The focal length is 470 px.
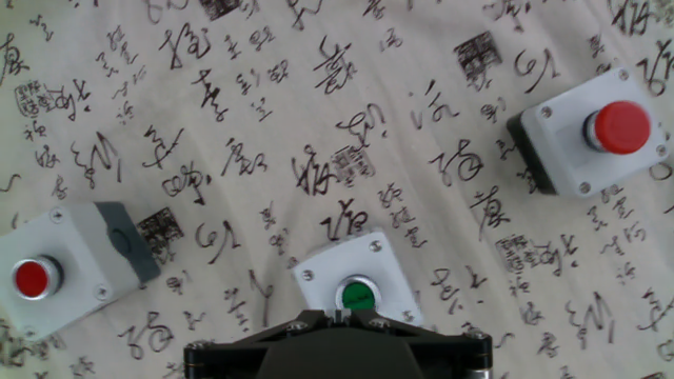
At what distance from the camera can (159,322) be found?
0.314m

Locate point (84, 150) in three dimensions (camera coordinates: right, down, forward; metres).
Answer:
(-0.168, -0.031, 0.313)

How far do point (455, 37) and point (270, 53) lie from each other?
0.387 ft

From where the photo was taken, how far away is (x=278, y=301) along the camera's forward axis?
310 mm

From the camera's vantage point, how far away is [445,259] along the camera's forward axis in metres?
0.302

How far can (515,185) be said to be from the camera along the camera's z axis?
29.9 centimetres

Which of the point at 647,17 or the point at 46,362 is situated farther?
the point at 46,362

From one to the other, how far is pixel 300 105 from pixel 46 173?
0.573 ft

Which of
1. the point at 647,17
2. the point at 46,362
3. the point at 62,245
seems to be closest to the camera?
the point at 62,245

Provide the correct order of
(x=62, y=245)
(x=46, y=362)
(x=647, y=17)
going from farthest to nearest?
(x=46, y=362)
(x=647, y=17)
(x=62, y=245)

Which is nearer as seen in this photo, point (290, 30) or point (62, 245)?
point (62, 245)

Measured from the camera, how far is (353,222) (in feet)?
1.001

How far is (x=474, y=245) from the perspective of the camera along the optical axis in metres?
0.301

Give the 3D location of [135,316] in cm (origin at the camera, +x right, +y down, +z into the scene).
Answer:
(-13.6, 7.9, 31.6)

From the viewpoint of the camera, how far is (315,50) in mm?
305

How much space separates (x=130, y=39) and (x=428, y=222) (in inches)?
8.93

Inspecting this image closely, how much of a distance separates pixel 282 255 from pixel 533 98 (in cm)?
18.7

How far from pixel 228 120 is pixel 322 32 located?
8.3cm

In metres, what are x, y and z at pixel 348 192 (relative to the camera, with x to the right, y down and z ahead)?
(0.004, -0.003, 0.305)

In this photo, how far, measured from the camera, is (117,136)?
0.312m

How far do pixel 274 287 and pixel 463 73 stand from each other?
0.183 m

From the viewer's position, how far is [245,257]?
1.018 ft
